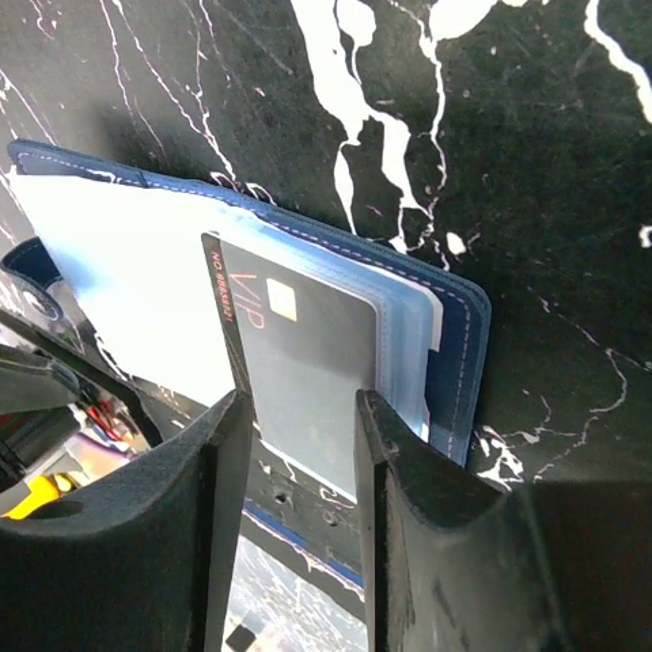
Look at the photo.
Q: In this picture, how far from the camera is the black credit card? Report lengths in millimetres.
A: Roughly 149 mm.
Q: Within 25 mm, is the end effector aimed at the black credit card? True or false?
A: true
